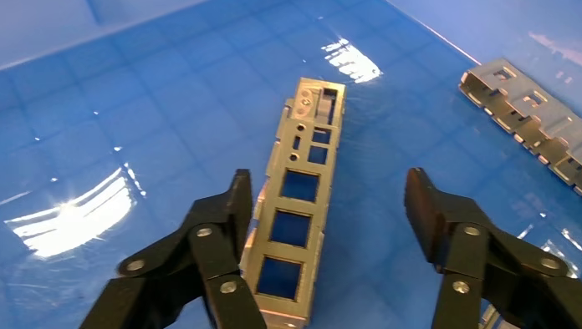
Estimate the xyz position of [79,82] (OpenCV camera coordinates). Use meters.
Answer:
(-0.122, -0.047, 0.216)

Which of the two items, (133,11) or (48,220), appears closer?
(48,220)

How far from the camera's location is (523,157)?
19.2 centimetres

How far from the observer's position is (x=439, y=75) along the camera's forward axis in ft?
0.744

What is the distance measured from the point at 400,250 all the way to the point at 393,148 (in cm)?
5.8

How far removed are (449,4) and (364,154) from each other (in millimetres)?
129

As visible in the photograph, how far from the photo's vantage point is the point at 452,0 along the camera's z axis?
0.234m

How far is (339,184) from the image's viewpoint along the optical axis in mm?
181

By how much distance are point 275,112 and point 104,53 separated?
0.116 metres

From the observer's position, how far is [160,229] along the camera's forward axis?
16.6 centimetres

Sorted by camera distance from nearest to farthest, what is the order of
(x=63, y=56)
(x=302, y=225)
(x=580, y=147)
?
1. (x=302, y=225)
2. (x=580, y=147)
3. (x=63, y=56)

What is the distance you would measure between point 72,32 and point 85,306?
0.167 meters

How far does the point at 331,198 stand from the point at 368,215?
19 millimetres

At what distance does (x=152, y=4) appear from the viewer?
0.798 ft

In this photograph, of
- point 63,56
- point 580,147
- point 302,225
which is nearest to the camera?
point 302,225

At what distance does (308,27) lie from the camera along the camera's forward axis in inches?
9.79

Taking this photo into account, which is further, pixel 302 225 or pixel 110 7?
pixel 110 7

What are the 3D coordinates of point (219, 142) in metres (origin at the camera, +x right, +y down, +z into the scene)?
(-0.037, -0.012, 0.194)

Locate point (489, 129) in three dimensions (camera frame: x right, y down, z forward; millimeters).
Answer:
(114, -20, 203)

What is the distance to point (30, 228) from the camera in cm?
16.6

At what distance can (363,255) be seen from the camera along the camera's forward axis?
0.526 ft

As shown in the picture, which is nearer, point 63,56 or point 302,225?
point 302,225

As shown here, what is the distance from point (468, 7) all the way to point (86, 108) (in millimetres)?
237
